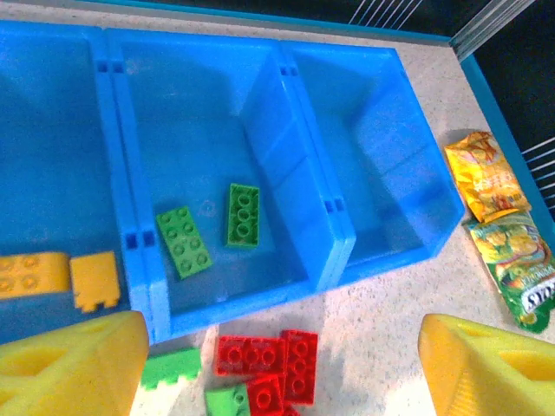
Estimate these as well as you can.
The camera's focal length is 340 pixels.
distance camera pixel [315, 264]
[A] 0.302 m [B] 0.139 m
[A] 0.302 m
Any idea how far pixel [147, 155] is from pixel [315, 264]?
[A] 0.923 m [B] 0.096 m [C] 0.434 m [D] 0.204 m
[D] 0.204 m
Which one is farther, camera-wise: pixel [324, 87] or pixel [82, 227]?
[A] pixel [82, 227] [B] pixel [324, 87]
[B] pixel [324, 87]
